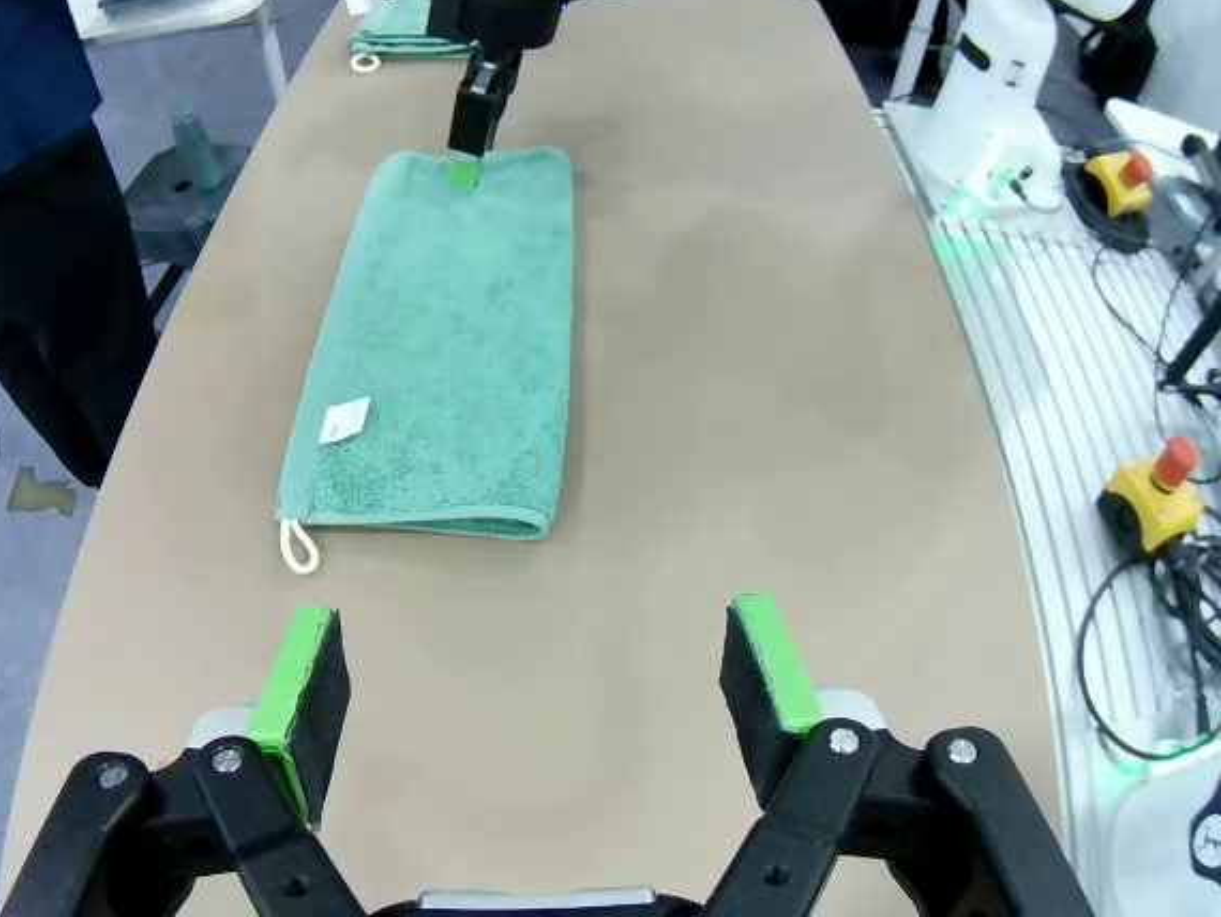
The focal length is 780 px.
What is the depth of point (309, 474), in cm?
46.2
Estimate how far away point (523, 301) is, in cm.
54.1
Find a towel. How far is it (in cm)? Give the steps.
Location: (442, 350)
Endpoints: (317, 335), (570, 344)
Size in pixels = sqrt((570 - 317)**2 + (344 - 335)**2) = 253 px
True size ~ 17.5 cm
Depth = focal length * true size / size in pixels = 780 * 17.5 / 253 = 54.0 cm
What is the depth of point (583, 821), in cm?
34.8
